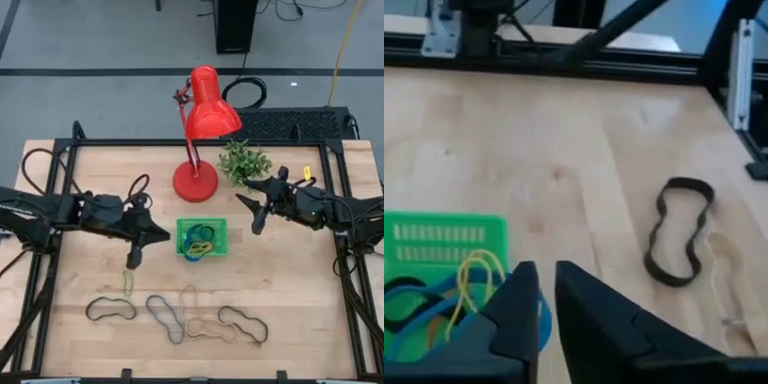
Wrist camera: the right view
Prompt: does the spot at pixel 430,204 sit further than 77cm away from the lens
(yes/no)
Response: No

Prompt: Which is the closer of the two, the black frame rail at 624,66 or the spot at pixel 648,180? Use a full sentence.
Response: The nearer to the camera, of the black frame rail at 624,66 and the spot at pixel 648,180, is the spot at pixel 648,180.

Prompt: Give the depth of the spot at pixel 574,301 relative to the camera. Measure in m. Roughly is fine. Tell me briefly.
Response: The spot at pixel 574,301 is at a depth of 0.08m.

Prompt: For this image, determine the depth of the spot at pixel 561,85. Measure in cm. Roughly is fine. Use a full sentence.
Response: The estimated depth of the spot at pixel 561,85 from the camera is 59cm.

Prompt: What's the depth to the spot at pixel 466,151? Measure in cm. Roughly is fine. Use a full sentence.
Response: The estimated depth of the spot at pixel 466,151 from the camera is 45cm.

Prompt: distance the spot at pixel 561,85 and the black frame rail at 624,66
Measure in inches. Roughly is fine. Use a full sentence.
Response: As the crow flies, the spot at pixel 561,85 to the black frame rail at 624,66 is 4in.

